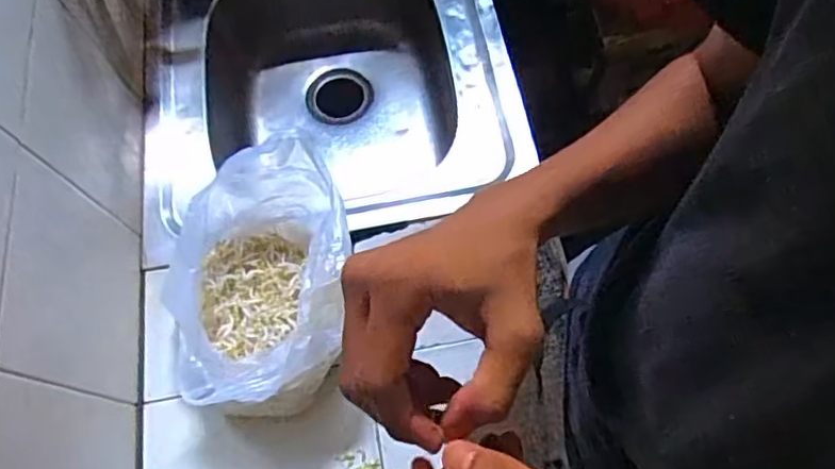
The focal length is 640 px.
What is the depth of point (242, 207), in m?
0.613
